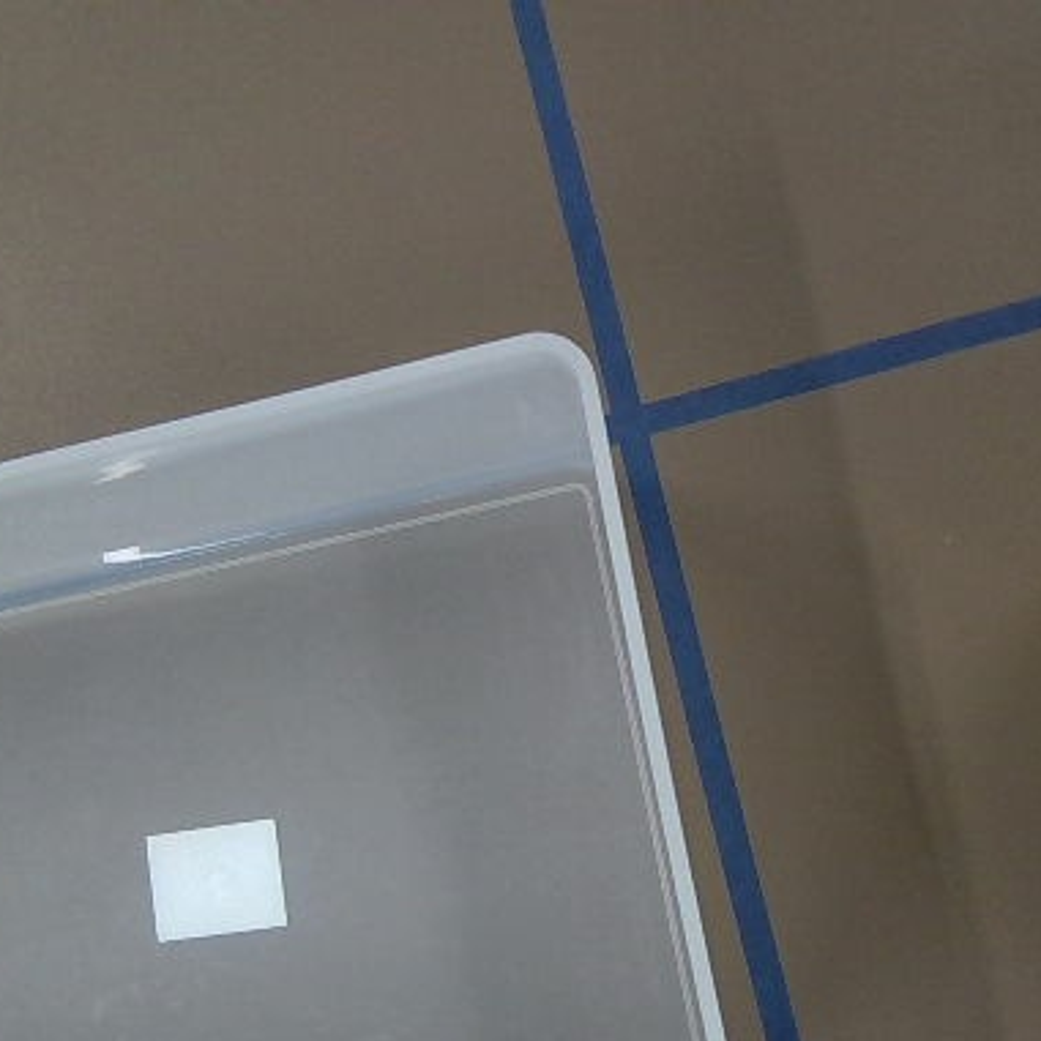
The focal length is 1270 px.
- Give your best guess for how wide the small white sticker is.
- 1.7 inches
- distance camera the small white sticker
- 16.3 inches
